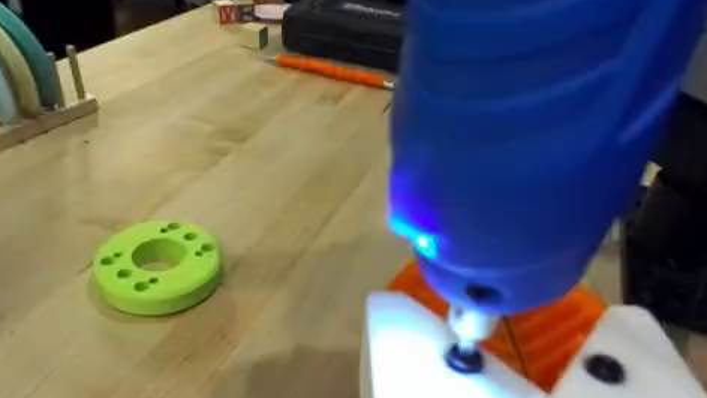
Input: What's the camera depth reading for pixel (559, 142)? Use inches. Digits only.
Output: 4.0
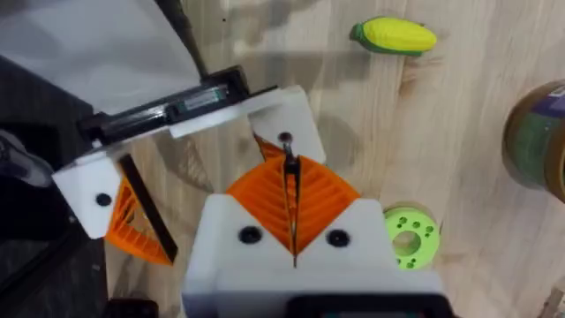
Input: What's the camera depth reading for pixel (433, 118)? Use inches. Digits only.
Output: 15.5
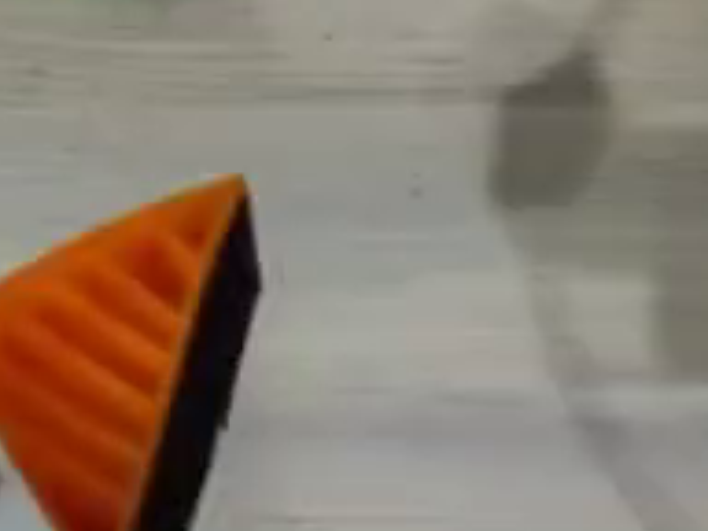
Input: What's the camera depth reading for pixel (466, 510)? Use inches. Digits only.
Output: 17.7
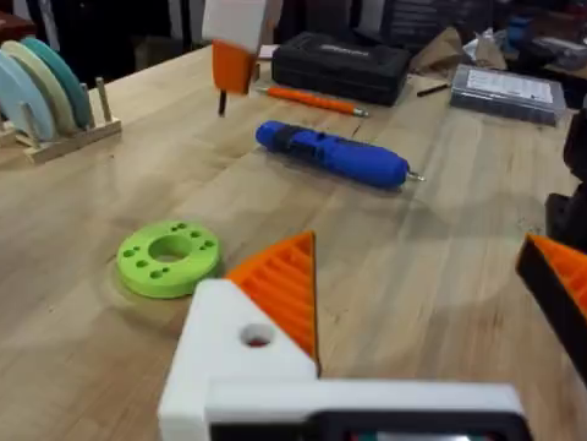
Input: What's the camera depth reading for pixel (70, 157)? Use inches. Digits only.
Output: 21.9
